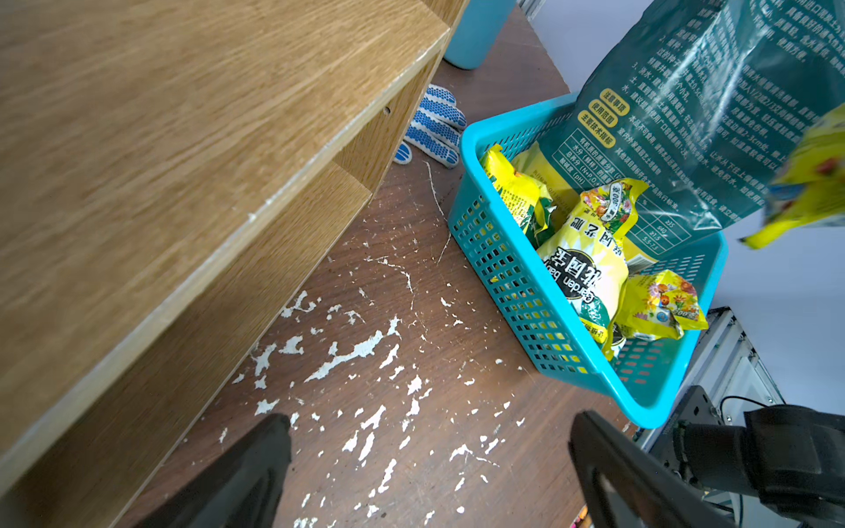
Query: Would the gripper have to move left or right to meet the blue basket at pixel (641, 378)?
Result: With respect to the fingers, the blue basket is located on the right.
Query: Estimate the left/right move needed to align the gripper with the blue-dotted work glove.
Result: The side offset from the fingertips to the blue-dotted work glove works out to 1.0cm to the right.
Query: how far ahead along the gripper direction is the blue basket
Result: The along-axis distance from the fingertips to the blue basket works out to 12.3cm.
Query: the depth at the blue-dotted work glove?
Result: The distance from the camera to the blue-dotted work glove is 36.9cm.
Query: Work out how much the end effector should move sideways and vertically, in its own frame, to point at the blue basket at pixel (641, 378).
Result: The sideways and vertical offset from the gripper's axis to the blue basket at pixel (641, 378) is 18.7cm to the right and 11.4cm down.
